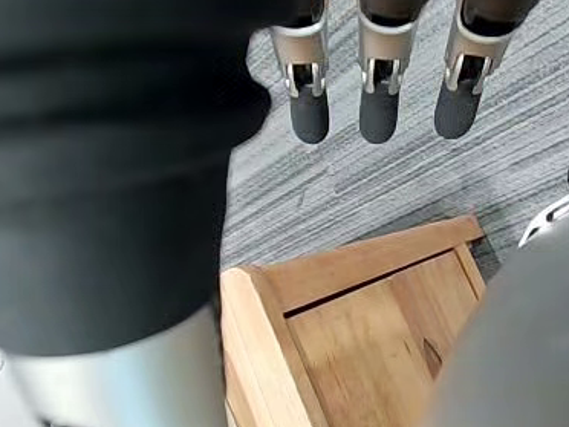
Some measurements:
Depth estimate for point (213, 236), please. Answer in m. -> It's 0.066 m away.
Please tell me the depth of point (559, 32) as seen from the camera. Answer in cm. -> Close to 56.7 cm.
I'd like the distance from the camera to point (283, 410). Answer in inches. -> About 11.5 in.
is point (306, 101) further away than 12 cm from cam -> Yes.
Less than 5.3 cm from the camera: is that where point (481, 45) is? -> No.
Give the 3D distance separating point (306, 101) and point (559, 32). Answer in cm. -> My estimate is 55.9 cm.
